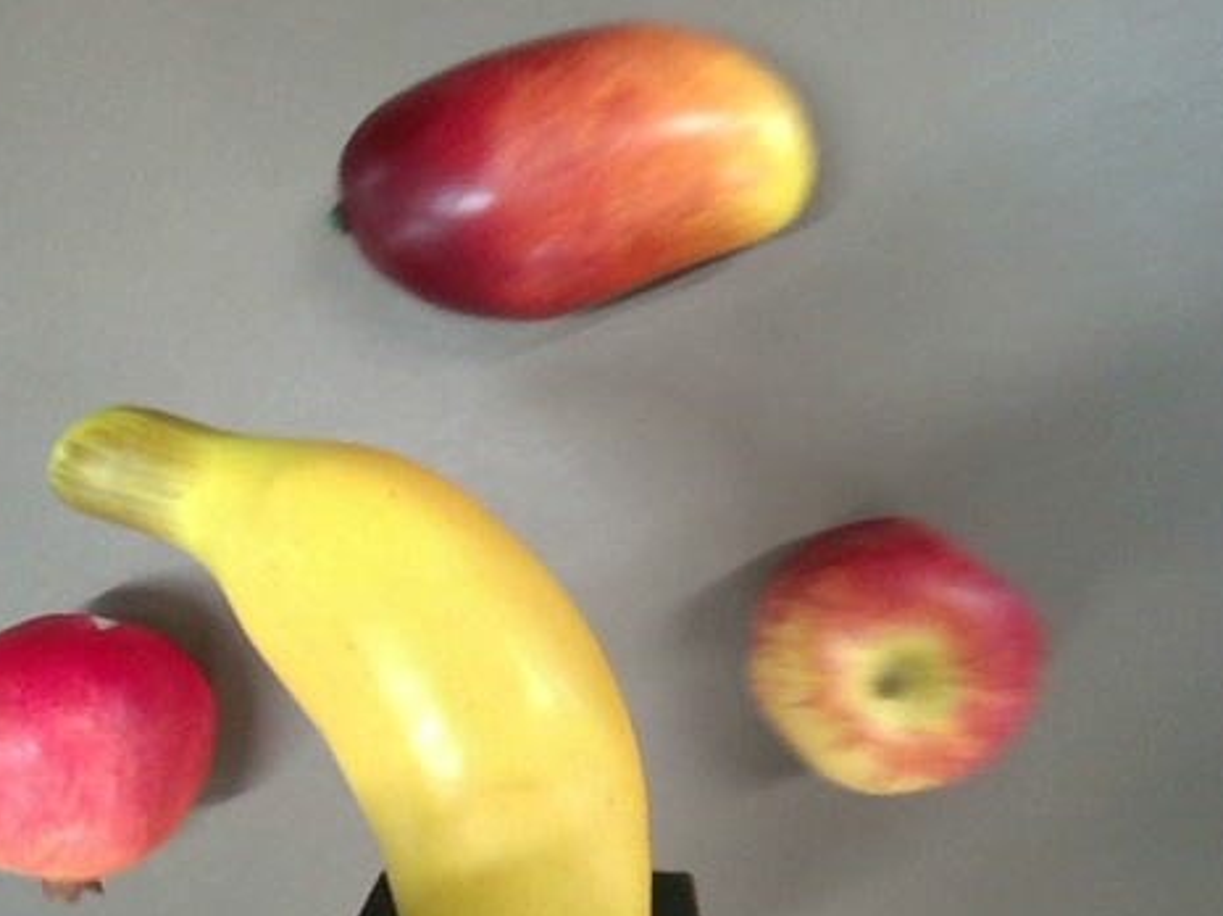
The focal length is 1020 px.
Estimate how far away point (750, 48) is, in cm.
28.5
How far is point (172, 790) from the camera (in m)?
0.297
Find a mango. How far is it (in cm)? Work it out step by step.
Pixel: (577, 169)
Opposite edges: (349, 236), (806, 105)
Span in pixels = sqrt((806 - 349)^2 + (236 - 105)^2) = 475 px
True span: about 12.3 cm
Distance from the camera = focal length * true span / span in pixels = 1020 * 12.3 / 475 = 26.4 cm
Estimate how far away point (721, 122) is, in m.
0.248
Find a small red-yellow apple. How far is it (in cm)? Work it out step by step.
Pixel: (898, 656)
Opposite edges: (786, 563), (997, 757)
Span in pixels = sqrt((997 - 786)^2 + (757 - 563)^2) = 287 px
True span: about 7.3 cm
Distance from the camera = focal length * true span / span in pixels = 1020 * 7.3 / 287 = 25.9 cm
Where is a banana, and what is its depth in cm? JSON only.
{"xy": [458, 725], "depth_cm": 12.9}
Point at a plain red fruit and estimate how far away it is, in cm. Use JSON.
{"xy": [69, 746], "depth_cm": 27.5}
